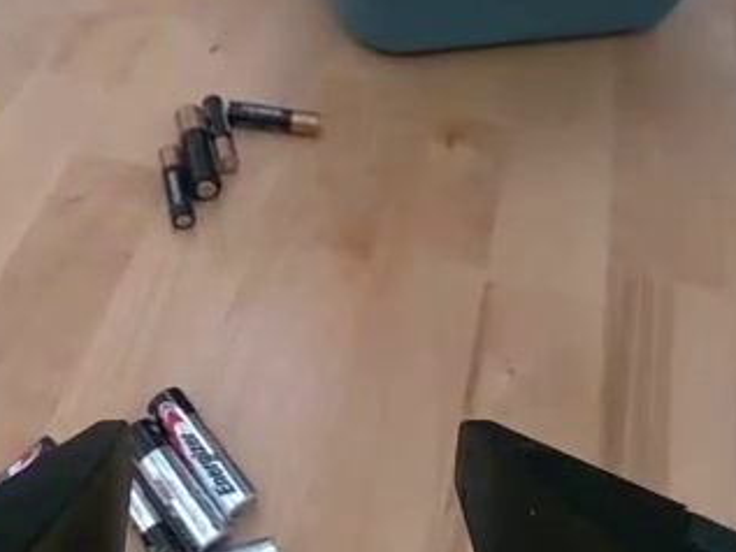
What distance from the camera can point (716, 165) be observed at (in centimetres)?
38.6

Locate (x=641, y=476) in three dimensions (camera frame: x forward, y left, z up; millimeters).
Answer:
(276, -93, -70)

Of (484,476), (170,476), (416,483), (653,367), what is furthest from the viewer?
(653,367)

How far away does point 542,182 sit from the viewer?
0.363m

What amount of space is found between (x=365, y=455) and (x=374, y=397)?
24 millimetres

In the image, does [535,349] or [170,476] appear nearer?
[170,476]

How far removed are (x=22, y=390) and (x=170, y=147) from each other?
13.5 centimetres

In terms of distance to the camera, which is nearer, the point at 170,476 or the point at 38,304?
the point at 170,476

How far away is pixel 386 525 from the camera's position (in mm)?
250

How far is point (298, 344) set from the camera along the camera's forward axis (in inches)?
11.39

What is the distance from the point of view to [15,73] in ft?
1.207

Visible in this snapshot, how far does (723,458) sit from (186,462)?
0.189 metres

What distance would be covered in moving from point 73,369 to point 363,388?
0.357 feet

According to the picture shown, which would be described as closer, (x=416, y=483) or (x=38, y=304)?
(x=416, y=483)

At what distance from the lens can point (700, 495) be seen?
0.902 ft

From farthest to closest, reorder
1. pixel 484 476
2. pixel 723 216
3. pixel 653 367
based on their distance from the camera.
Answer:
pixel 723 216 > pixel 653 367 > pixel 484 476

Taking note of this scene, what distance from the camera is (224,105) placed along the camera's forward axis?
368 mm

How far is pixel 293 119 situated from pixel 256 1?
10.9 centimetres

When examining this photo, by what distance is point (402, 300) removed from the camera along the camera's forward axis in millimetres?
310

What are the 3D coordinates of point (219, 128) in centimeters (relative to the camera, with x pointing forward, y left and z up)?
(34.6, 6.9, 6.8)

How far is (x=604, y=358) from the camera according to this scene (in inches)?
12.06

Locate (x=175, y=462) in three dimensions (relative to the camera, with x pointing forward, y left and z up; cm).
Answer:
(23.9, 6.4, -6.2)

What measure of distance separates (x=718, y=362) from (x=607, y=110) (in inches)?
5.74
